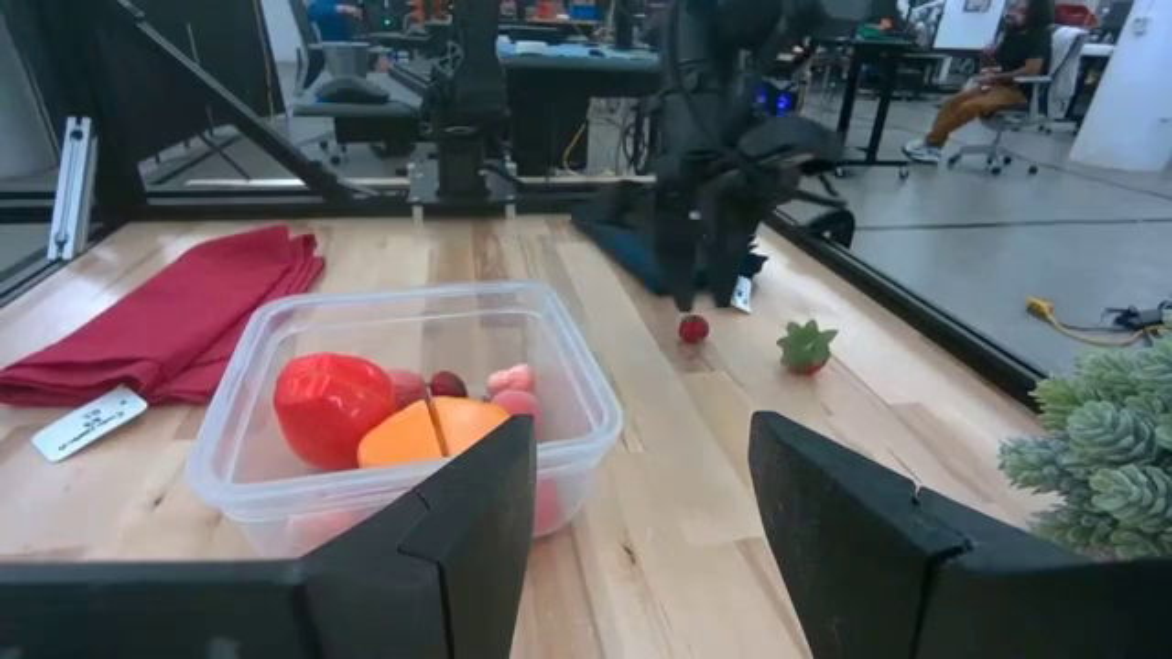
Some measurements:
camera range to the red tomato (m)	0.290
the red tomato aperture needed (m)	0.053
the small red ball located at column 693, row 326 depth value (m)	0.455
